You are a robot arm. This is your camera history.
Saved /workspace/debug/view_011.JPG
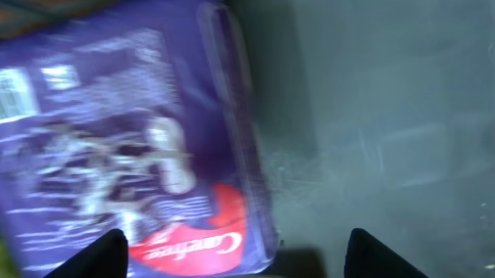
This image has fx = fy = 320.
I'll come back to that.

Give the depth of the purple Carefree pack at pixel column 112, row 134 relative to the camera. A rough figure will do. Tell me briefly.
Estimated at 12 centimetres.
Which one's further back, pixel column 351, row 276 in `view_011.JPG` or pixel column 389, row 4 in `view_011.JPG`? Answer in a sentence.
The farther one is pixel column 389, row 4 in `view_011.JPG`.
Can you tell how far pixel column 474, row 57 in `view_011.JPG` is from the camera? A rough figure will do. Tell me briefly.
16 centimetres from the camera.
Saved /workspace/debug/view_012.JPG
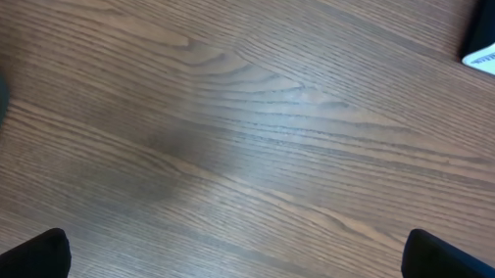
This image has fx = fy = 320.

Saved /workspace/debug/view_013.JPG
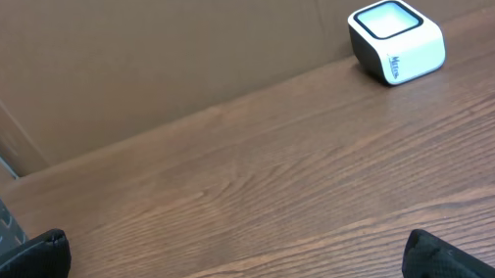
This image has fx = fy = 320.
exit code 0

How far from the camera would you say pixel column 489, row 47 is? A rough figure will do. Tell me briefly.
47 centimetres.
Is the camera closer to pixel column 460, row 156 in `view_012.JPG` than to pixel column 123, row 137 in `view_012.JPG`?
No.
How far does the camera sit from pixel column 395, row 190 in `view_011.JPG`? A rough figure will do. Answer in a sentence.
It's 19 centimetres away.
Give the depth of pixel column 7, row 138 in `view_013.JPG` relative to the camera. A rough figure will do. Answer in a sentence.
The camera is 66 centimetres from pixel column 7, row 138 in `view_013.JPG`.
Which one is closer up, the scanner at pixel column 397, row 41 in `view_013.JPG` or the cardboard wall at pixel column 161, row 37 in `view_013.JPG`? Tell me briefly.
Going with the scanner.
